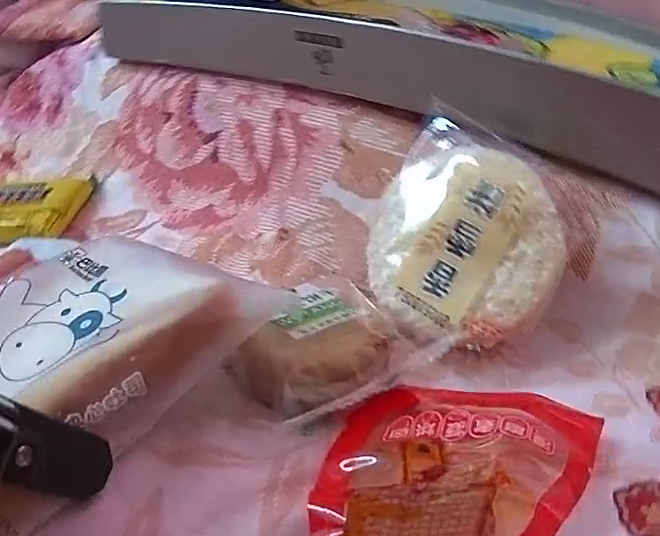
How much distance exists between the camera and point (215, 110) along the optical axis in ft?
1.059

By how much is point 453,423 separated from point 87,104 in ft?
1.021

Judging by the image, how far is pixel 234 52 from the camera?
0.309 metres

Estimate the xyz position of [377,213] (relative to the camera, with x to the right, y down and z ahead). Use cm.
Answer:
(1.8, -2.1, 25.1)

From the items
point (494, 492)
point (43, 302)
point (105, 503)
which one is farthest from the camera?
point (43, 302)

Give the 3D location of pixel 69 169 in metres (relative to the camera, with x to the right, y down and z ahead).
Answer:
(-0.149, -0.063, 0.354)

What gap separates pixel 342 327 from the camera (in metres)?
0.199

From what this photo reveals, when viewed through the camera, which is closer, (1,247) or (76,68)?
(1,247)

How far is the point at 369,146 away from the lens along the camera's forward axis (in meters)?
0.277

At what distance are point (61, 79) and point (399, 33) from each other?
0.816ft

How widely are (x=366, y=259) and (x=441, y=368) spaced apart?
0.175 feet

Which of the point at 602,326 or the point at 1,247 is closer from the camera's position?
the point at 602,326

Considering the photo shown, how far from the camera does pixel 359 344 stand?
0.196 metres

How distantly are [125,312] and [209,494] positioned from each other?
57 millimetres

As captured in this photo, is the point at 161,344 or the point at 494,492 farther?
the point at 161,344

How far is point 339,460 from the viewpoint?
0.508 ft

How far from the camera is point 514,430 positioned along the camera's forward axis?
15.6 centimetres

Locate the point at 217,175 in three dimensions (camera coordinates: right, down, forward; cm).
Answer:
(-5.5, -4.6, 31.4)

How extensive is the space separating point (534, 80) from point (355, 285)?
10.7 centimetres

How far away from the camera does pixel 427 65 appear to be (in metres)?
0.251

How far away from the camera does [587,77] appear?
0.215 meters

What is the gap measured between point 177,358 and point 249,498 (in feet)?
0.146

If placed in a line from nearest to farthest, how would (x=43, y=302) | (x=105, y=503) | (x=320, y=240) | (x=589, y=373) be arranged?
(x=105, y=503), (x=43, y=302), (x=589, y=373), (x=320, y=240)
